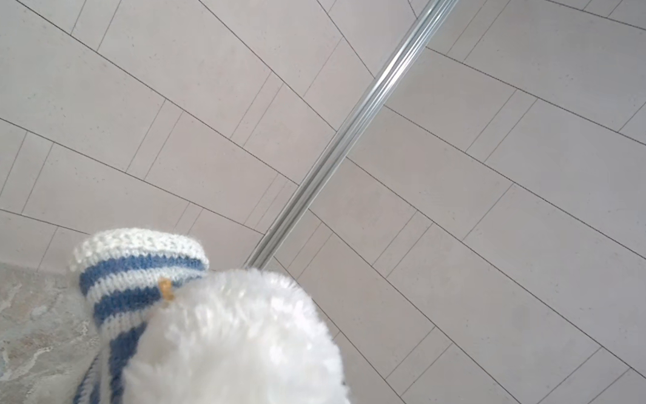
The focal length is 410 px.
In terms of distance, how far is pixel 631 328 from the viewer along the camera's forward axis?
65.8 cm

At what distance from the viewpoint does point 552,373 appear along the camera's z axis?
67.3 cm

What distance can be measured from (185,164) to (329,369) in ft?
2.239

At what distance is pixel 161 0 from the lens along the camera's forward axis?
56.4 centimetres

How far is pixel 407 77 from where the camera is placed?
3.074 feet

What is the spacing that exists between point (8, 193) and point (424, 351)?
2.388 feet

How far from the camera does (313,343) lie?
0.086 m

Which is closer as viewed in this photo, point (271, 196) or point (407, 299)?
point (407, 299)

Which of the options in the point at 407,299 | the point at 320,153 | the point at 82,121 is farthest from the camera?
the point at 320,153

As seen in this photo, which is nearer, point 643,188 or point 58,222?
point 58,222

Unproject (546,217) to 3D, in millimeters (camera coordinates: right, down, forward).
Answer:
(340, 32, 747)

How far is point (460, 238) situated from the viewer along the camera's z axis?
793 millimetres

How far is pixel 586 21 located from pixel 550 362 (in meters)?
0.514

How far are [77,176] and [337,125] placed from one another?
54.5cm

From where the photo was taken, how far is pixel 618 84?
0.768 m

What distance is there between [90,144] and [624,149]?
31.42 inches

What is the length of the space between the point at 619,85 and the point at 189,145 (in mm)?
671

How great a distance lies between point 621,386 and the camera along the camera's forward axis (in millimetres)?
639

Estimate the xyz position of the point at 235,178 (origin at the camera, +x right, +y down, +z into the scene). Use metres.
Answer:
(-0.180, -0.043, 0.806)

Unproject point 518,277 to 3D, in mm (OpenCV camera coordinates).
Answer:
(303, 121, 735)

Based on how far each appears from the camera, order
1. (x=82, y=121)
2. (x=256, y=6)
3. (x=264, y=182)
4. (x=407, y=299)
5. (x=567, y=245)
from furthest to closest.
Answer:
(x=264, y=182), (x=407, y=299), (x=567, y=245), (x=256, y=6), (x=82, y=121)

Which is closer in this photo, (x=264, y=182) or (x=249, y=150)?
(x=249, y=150)

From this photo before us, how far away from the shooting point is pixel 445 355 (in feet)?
2.432
